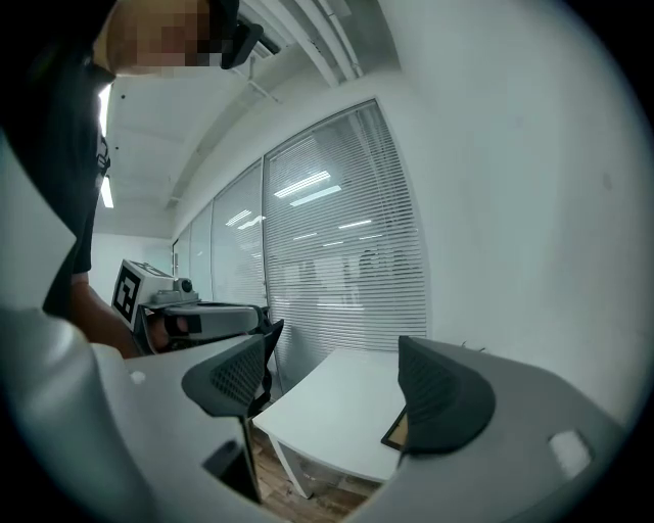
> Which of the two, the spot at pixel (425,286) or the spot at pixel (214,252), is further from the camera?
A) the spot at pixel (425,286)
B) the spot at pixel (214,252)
B
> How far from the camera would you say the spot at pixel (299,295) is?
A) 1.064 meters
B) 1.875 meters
A
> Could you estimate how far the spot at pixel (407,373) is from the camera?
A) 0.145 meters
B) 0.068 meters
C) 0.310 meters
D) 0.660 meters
B
